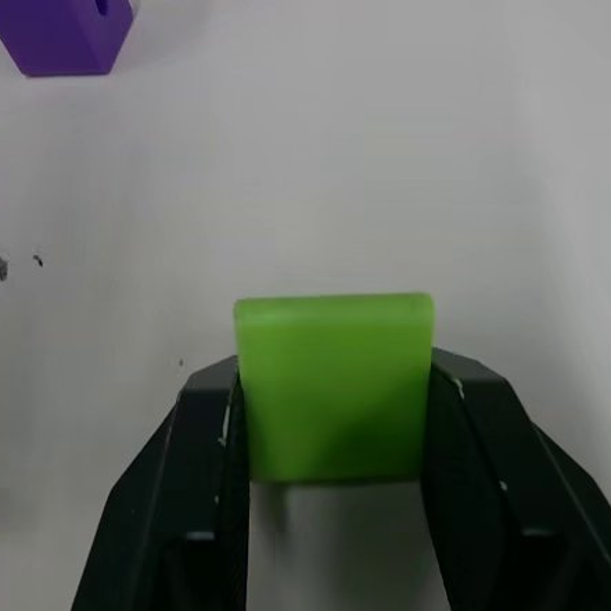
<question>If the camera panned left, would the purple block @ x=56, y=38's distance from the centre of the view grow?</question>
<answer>No.</answer>
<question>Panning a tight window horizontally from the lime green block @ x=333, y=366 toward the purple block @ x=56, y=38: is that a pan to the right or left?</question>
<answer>Left.</answer>
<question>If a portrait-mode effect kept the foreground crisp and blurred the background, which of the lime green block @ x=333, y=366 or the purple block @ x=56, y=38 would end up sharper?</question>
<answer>The lime green block.</answer>
